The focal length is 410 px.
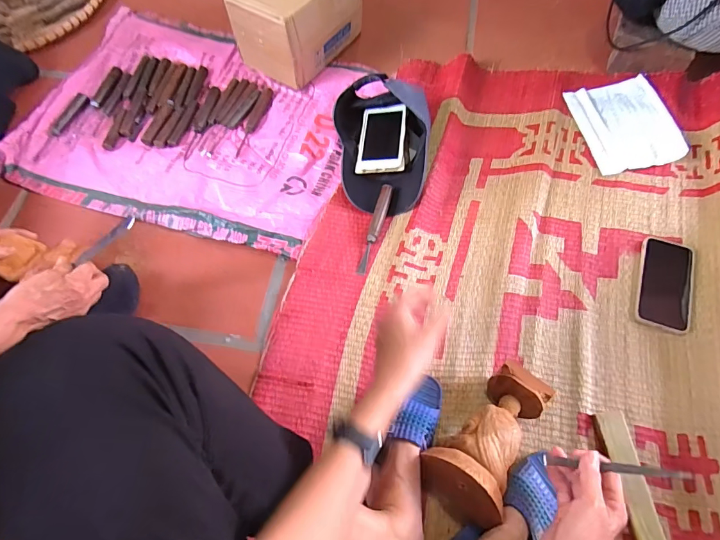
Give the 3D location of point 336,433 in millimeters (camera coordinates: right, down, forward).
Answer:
(-20, 145, 363)

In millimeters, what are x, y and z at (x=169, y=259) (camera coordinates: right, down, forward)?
(-324, -18, 717)

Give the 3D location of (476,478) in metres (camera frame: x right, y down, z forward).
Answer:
(0.131, 0.234, 0.454)

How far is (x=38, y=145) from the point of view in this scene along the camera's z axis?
843 mm

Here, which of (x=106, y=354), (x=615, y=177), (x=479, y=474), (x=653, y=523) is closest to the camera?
(x=106, y=354)

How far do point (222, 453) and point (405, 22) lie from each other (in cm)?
100.9

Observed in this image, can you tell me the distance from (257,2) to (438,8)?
46.8cm

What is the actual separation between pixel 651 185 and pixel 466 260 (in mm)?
386

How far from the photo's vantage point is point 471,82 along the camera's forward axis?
33.70 inches

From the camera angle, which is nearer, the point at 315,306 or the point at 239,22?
the point at 315,306

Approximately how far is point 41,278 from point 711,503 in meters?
0.933

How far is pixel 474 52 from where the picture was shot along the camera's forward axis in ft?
2.945

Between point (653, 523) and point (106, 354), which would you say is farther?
point (653, 523)

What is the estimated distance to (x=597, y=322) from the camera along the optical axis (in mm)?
636

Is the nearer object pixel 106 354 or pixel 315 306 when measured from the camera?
pixel 106 354

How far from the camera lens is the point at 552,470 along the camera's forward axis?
48.6 centimetres

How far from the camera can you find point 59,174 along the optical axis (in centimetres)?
81.3

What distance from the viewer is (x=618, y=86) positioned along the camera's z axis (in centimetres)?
81.2

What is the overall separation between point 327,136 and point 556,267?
0.489 m

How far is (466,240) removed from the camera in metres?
0.709

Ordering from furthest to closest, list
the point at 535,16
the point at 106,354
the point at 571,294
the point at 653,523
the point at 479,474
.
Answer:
the point at 535,16, the point at 571,294, the point at 653,523, the point at 479,474, the point at 106,354

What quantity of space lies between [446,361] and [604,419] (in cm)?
23.2

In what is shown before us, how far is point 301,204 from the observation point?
29.47 inches
